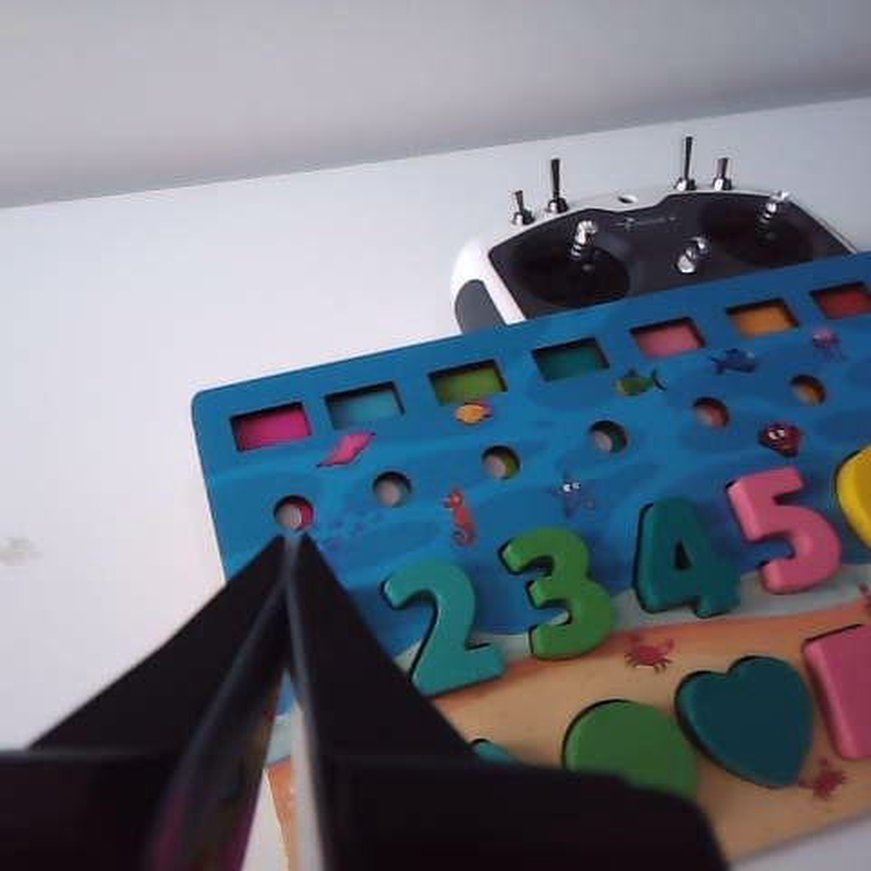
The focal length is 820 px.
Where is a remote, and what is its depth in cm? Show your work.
Position in the image: (646, 254)
Endpoints: (458, 259), (780, 193)
Span in pixels = √((780 - 458)² + (259 - 193)²) = 329 px
Real span ≈ 14.2 cm
Distance = focal length · real span / span in pixels = 820 · 14.2 / 329 = 35.4 cm
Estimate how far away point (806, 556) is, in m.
0.236
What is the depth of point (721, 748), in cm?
20.7
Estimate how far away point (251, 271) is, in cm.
45.9
